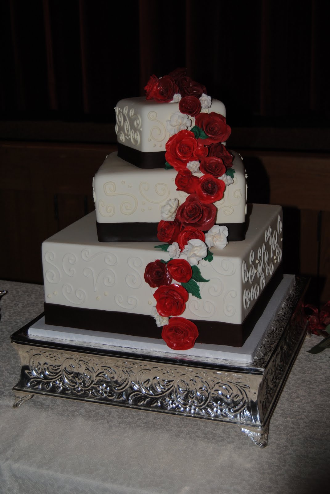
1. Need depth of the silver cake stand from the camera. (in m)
1.38 m.
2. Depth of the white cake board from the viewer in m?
1.41 m.
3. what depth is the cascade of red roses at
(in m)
1.37 m.
